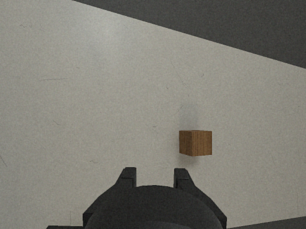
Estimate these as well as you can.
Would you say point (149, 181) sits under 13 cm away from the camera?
No
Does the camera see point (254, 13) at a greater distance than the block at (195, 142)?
Yes
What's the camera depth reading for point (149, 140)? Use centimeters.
About 28.6 cm
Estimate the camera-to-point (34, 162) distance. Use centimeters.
About 23.1 cm
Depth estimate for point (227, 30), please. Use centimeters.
About 34.6 cm
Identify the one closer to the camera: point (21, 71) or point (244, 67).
Point (21, 71)
